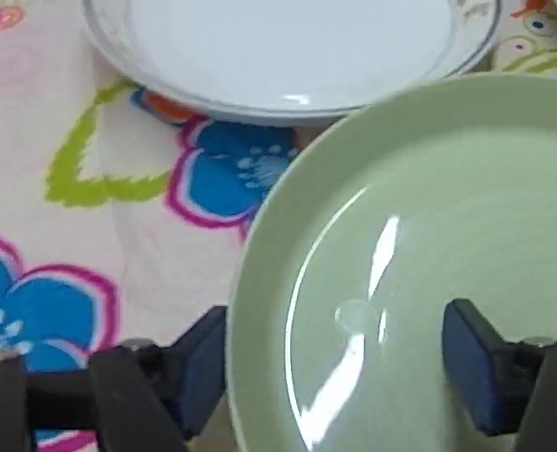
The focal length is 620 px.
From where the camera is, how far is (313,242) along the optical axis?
170 millimetres

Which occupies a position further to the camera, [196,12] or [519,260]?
[196,12]

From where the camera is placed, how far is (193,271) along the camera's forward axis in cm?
19.8

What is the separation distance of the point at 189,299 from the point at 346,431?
6.8 centimetres

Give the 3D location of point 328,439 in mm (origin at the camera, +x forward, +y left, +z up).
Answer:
(147, -11, -53)

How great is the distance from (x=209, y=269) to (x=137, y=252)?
0.98 inches

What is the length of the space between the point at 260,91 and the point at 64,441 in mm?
145

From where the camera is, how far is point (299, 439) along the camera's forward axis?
0.146m

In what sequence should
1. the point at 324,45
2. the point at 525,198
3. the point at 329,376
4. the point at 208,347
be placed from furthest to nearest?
the point at 324,45 > the point at 525,198 > the point at 329,376 > the point at 208,347

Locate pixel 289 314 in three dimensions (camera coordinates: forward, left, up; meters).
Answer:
(0.161, -0.003, -0.023)

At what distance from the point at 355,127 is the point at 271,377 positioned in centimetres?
7.3

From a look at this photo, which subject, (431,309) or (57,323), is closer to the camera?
(431,309)

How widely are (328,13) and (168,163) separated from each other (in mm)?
104

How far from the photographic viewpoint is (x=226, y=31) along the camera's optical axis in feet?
0.842

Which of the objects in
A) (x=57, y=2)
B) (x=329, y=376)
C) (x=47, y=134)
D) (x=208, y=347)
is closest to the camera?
(x=208, y=347)

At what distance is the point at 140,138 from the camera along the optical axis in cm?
22.7

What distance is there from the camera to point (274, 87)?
0.237m

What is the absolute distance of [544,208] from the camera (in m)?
0.177

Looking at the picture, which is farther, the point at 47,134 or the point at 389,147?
the point at 47,134

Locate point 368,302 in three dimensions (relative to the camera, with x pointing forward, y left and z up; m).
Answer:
(0.165, -0.024, -0.021)

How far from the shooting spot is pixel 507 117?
185 millimetres

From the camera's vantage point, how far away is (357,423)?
149 mm

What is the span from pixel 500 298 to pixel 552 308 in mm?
16
